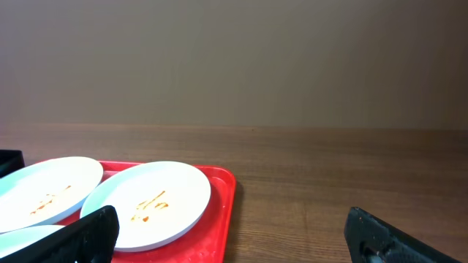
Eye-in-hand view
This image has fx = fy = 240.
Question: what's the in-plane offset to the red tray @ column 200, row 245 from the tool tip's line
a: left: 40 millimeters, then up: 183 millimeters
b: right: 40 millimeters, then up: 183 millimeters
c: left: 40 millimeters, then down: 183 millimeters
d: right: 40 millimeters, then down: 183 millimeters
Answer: c

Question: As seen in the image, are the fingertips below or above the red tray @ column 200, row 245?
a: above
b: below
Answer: a

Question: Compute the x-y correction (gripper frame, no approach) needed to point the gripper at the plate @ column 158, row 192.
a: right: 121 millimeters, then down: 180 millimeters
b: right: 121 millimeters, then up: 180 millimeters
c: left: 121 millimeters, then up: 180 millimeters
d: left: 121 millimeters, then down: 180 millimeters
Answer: d

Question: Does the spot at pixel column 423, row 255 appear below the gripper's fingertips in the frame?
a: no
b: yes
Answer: b

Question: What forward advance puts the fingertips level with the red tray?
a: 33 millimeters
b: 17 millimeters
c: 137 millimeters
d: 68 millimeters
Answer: c

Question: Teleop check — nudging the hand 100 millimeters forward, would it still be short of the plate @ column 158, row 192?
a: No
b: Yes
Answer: b

